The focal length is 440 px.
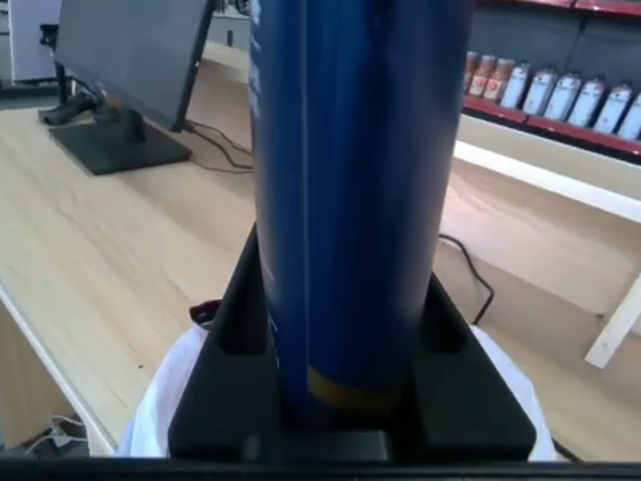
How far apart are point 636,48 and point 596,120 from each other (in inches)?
11.65

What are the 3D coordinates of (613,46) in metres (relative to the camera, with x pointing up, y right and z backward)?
(0.749, 1.123, -1.749)

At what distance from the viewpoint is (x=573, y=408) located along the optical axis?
408 millimetres

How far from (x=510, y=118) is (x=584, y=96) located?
258mm

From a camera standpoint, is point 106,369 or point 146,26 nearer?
point 106,369

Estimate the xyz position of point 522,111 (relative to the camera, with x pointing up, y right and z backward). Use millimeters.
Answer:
(523, 816, -1825)

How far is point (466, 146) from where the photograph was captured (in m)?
0.483

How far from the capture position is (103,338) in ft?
1.237

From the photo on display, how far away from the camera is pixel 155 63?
0.587 meters

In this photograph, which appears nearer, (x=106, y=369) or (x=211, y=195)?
(x=106, y=369)

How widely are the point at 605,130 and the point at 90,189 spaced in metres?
1.804

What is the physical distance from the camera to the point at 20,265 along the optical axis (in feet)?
1.456

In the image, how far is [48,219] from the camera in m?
0.521

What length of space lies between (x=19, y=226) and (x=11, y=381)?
0.816 meters

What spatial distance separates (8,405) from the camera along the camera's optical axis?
110.3cm

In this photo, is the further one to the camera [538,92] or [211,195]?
[538,92]

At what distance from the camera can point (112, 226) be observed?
52.8 centimetres

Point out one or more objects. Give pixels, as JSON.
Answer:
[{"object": "shopping bag", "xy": [170, 400]}, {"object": "lotion tube", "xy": [353, 187]}]
